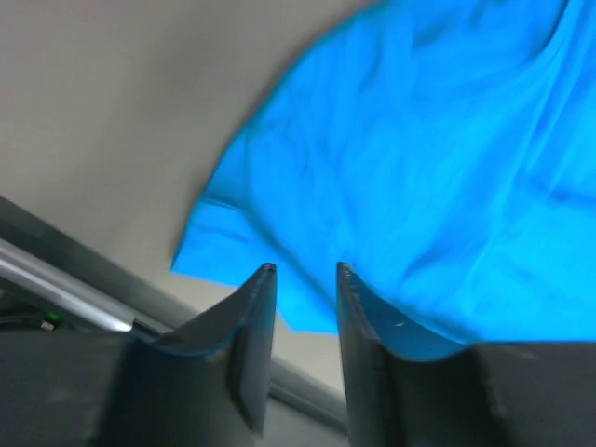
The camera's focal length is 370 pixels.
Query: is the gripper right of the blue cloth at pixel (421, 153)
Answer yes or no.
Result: no
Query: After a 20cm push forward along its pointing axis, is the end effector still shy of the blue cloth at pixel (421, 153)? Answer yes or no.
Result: no
